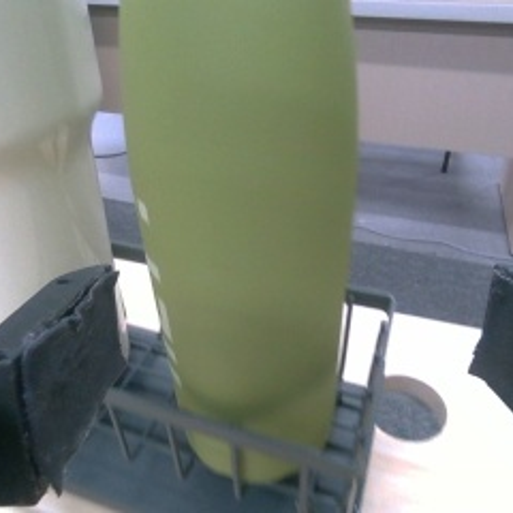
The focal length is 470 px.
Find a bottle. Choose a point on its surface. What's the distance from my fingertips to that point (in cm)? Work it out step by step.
Where the fingertips would meet: at (292, 292), depth ~ 11.2 cm
Bottle: at (238, 97), depth ~ 10.6 cm
Forward = object depth - fingertip depth = 10.6 - 11.2 = -0.6 cm
Right of the fingertips ~ -1.3 cm
Down from the fingertips ~ -4.5 cm
Straight-line distance = sqrt(forward**2 + right**2 + down**2) = sqrt((-0.6)**2 + (-1.3)**2 + (-4.5)**2) = 4.7 cm
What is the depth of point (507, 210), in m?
1.668
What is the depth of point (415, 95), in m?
1.298
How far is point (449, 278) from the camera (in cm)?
141.0
